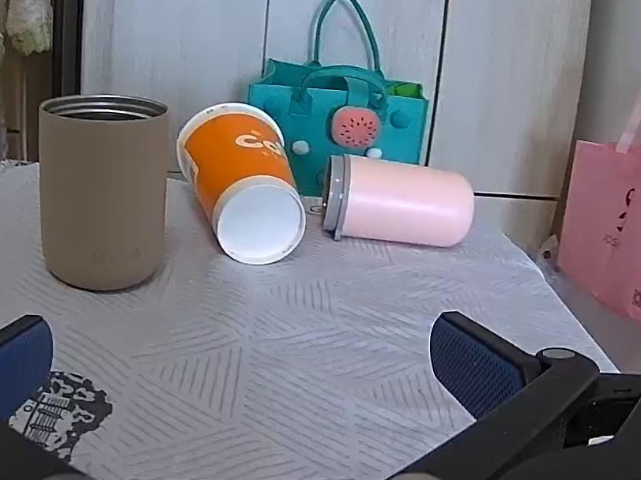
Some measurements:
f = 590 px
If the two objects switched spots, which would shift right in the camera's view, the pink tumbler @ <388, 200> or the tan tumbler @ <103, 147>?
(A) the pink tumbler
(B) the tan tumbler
B
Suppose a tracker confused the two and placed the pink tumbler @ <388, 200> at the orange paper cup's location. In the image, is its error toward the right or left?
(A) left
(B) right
A
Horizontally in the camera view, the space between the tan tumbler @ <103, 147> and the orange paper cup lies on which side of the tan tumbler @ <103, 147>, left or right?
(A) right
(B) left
A
